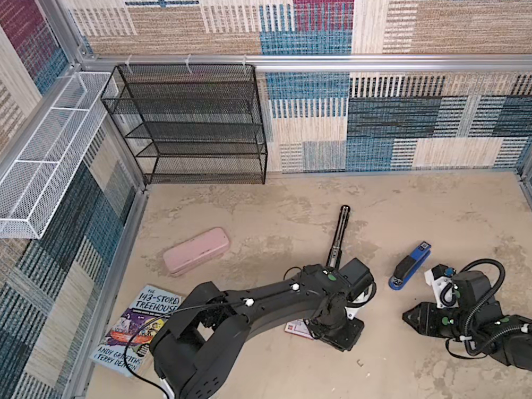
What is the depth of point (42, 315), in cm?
81.8
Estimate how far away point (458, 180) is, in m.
1.238
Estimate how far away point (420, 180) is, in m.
1.235
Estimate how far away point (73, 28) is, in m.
0.898
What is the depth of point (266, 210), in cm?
116.2
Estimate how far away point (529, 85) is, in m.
1.071
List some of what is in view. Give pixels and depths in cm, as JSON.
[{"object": "black mesh shelf rack", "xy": [186, 124], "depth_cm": 112.7}, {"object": "white wire basket", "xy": [25, 198], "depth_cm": 71.9}]
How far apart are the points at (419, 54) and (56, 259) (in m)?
0.956
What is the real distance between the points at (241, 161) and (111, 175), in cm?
36.1
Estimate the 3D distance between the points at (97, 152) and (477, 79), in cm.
100.6
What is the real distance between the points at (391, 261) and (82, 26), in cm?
91.0
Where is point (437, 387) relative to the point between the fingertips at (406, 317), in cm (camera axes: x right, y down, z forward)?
5.1, 13.3, -5.7
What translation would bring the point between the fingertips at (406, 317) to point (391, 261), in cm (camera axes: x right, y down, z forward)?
-1.1, -10.7, 14.1
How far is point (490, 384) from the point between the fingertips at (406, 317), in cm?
21.5
